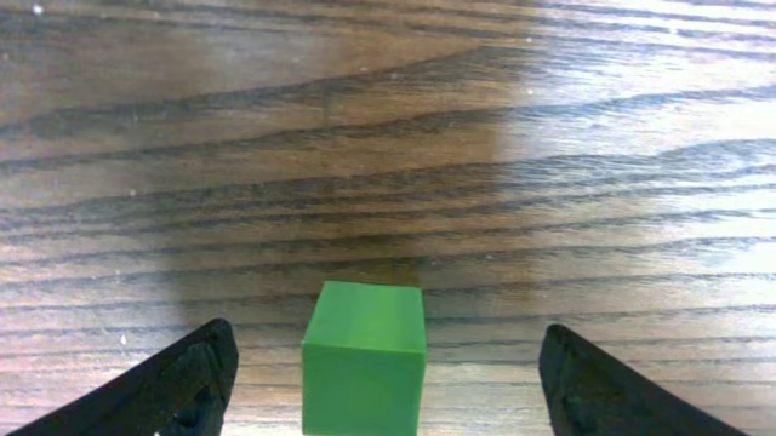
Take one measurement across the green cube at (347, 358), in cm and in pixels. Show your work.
Actual size ~ 2.6 cm
Edge pixels: (301, 358), (426, 358)
Size in pixels = 426 - 301 = 125 px
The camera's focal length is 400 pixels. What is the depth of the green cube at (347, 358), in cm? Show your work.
Distance = focal length * actual size / size in pixels = 400 * 2.6 / 125 = 8.3 cm
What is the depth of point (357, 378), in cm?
8.3
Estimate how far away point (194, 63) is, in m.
0.089
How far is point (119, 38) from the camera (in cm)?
8.8
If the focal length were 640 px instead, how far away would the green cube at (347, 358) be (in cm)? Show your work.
Distance = focal length * actual size / size in pixels = 640 * 2.6 / 125 = 13.3 cm
